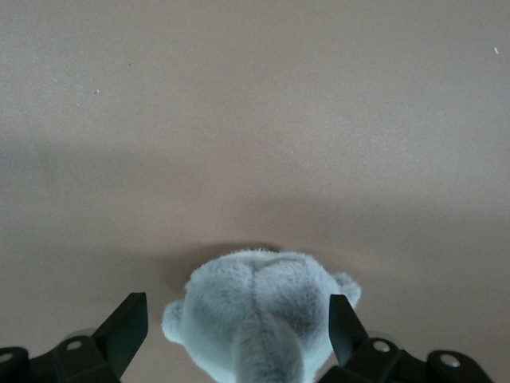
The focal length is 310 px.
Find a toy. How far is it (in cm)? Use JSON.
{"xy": [250, 319], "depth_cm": 14.1}
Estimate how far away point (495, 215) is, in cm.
22.8
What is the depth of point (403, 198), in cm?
21.7
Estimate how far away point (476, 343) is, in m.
0.239
